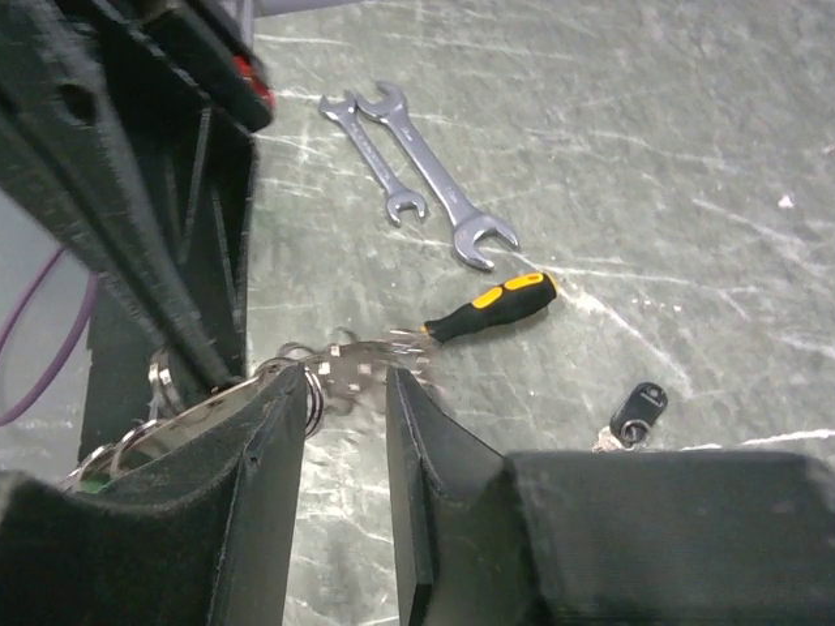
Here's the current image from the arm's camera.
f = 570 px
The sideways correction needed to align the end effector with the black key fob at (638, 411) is 19cm right.
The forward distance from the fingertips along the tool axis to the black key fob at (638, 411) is 11cm.
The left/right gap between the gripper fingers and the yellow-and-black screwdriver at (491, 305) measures 9cm right.
